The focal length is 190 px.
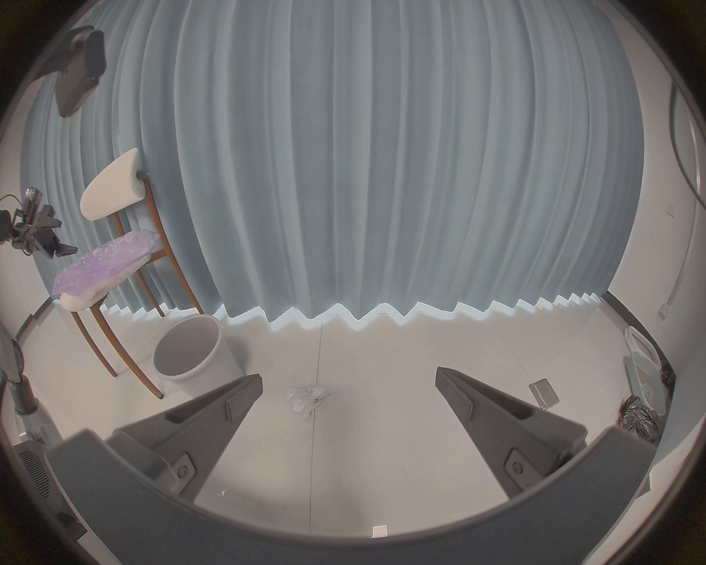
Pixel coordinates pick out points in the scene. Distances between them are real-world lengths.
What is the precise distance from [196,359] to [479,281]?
1134 mm

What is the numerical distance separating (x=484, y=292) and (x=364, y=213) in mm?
648

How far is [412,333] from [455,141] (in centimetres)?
69.7

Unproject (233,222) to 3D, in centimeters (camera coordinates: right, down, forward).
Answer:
(-43.6, -23.4, 62.2)

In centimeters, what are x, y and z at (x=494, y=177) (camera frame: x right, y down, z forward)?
(47.7, -35.8, 48.2)

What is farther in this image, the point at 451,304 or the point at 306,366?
the point at 451,304

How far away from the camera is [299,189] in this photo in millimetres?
510

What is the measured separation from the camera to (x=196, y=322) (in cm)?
48.7

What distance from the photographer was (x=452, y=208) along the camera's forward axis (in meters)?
0.57

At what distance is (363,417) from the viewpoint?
48.5 centimetres

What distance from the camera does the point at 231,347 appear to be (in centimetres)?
68.2

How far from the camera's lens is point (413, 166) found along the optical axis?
49.3 centimetres

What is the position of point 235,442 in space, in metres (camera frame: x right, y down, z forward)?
(-0.331, 0.450, 0.393)

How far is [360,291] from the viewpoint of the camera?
690 millimetres

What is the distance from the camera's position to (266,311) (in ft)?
2.38

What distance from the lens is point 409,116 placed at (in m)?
0.41

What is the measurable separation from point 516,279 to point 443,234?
48.2 cm

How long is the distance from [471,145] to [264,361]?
1010 mm

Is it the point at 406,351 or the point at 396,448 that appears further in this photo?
the point at 406,351

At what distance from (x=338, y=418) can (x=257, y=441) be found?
9.65 inches

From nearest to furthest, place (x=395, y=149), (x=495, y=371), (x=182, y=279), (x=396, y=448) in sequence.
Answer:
(x=396, y=448) < (x=395, y=149) < (x=495, y=371) < (x=182, y=279)

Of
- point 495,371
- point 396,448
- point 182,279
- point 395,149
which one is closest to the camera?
point 396,448

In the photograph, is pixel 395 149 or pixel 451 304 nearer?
pixel 395 149
